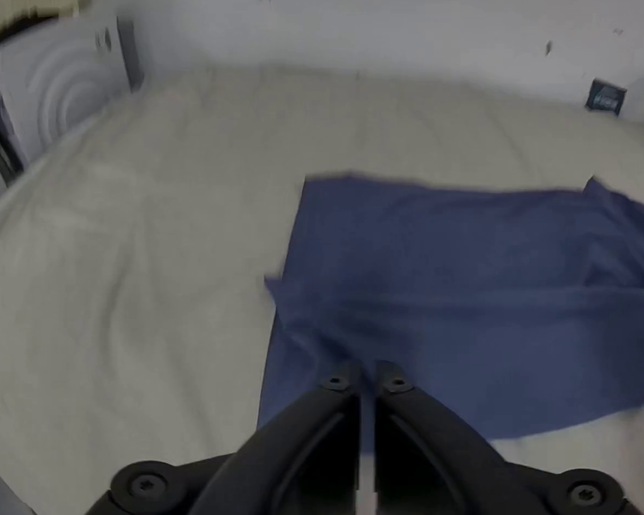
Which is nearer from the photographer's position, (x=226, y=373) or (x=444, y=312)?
(x=226, y=373)

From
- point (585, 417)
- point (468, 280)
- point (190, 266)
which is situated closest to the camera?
point (585, 417)

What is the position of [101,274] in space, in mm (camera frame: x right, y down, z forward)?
(-269, 27, 322)

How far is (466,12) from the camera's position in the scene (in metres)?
0.690

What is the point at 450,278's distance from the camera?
11.82 inches

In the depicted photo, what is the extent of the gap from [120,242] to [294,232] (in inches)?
9.11

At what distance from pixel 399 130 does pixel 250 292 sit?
0.406 metres

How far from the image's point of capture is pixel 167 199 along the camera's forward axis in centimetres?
40.6

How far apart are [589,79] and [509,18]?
39.6 centimetres

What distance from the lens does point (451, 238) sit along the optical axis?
0.334 m

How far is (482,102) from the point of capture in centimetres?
66.1

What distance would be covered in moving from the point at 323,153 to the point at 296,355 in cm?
32.5

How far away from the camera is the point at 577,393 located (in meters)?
0.203

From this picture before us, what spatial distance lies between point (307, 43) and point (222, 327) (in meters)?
0.995

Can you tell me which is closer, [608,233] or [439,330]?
[439,330]

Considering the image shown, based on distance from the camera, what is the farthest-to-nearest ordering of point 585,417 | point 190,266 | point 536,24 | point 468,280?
point 536,24
point 190,266
point 468,280
point 585,417

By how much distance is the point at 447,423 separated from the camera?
0.068 m

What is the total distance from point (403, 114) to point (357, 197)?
313 mm

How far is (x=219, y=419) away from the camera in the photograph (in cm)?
22.4

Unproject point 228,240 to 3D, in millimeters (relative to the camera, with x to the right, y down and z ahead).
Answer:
(-108, -18, 352)

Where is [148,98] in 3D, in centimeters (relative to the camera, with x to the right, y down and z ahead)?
(-51.5, -43.0, 73.2)

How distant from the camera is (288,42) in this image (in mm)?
900

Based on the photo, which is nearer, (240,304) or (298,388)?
(298,388)
